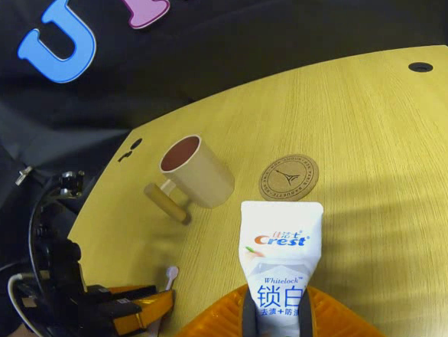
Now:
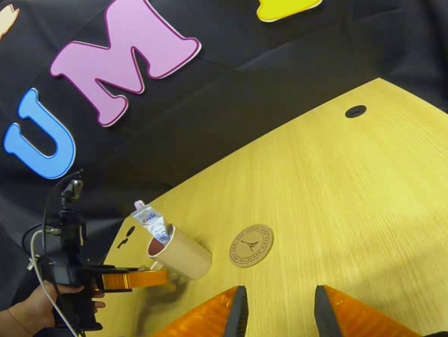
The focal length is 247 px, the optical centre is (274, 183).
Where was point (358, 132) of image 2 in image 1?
[425, 87]
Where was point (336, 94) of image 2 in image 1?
[398, 46]
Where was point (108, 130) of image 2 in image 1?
[138, 32]
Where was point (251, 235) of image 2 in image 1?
[291, 166]
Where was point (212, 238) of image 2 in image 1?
[238, 161]
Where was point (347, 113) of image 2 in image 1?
[411, 66]
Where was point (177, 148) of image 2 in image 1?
[213, 61]
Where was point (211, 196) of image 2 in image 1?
[241, 117]
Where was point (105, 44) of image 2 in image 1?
out of view
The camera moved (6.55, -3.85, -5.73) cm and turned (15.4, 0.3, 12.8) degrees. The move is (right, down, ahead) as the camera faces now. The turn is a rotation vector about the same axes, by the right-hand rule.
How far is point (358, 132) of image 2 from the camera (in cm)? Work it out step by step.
Same point in image 1: (425, 87)
Lens distortion: too large to triangulate
Depth ≈ 47.7 cm
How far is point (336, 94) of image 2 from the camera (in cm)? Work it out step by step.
Same point in image 1: (398, 46)
Lens distortion: too large to triangulate
Depth ≈ 64.7 cm
